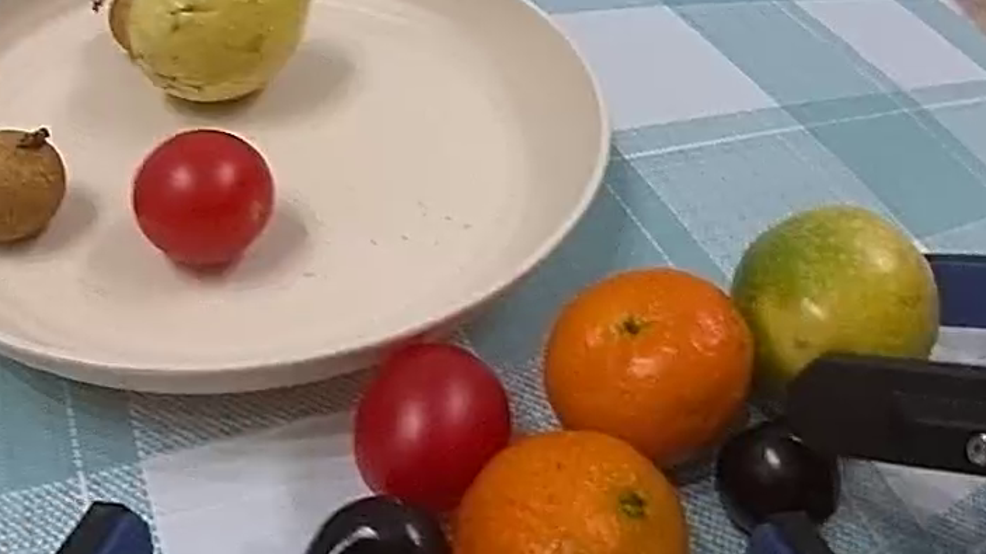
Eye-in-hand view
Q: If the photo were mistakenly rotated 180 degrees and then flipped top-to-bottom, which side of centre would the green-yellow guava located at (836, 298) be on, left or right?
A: left
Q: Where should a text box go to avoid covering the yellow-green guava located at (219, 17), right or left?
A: right
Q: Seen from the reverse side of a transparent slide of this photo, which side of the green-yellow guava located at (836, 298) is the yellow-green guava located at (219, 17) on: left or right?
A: right
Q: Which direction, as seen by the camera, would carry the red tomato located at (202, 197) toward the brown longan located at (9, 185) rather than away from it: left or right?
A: left
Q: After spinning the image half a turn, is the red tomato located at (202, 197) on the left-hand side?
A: no
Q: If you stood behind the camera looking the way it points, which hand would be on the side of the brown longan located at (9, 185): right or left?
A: left
